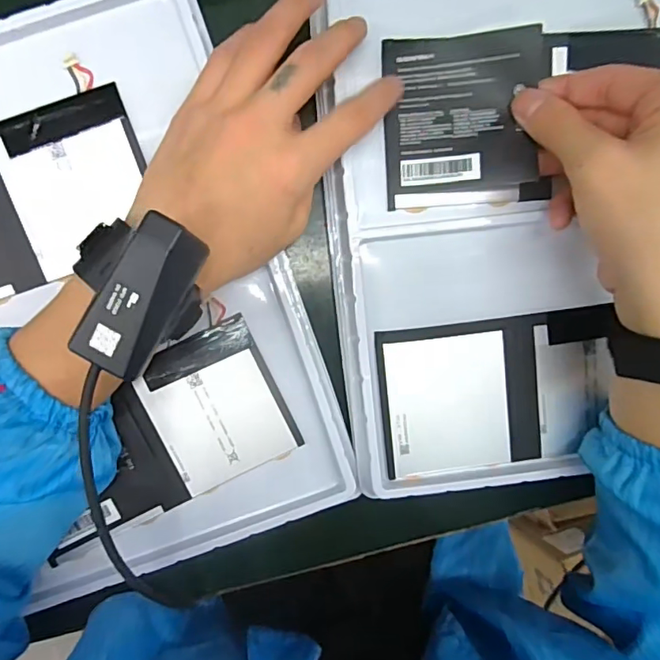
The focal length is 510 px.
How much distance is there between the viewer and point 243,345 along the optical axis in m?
0.311

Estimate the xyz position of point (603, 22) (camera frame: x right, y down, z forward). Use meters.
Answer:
(0.158, -0.179, 0.323)

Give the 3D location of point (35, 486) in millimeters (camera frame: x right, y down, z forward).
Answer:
(-148, 79, 243)

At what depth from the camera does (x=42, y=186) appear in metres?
0.285

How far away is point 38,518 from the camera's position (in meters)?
0.275

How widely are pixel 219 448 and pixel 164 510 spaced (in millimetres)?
52

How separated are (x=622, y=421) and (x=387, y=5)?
26.6 cm

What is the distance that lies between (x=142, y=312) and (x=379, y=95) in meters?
0.163

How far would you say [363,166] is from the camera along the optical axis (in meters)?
0.302

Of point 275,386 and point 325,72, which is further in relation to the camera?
point 275,386

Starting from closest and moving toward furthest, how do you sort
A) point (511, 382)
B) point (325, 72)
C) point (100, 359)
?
point (100, 359) < point (325, 72) < point (511, 382)

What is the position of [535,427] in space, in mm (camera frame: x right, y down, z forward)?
(128, 62, 331)

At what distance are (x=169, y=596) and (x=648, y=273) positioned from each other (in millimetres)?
329

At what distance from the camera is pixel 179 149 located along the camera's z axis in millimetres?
253

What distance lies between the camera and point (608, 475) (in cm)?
29.2

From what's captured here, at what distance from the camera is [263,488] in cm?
31.9

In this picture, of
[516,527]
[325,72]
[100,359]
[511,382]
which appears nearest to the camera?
[100,359]

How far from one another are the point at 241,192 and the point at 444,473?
0.212 metres

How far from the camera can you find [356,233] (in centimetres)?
30.0

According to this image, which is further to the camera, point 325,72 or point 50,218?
point 50,218

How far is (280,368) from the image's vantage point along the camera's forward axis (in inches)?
12.41

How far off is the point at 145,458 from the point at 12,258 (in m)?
0.141
